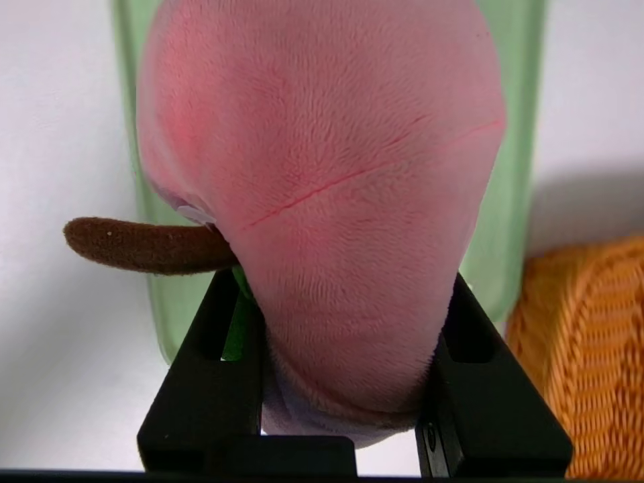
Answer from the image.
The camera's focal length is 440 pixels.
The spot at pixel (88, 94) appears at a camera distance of 23 cm.
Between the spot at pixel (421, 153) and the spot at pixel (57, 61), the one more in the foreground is the spot at pixel (421, 153).
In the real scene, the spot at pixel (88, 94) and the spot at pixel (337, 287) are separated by 22 cm, point to point.
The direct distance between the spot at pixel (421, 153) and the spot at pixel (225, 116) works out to 3 cm.
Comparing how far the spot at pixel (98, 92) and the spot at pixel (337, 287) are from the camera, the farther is the spot at pixel (98, 92).
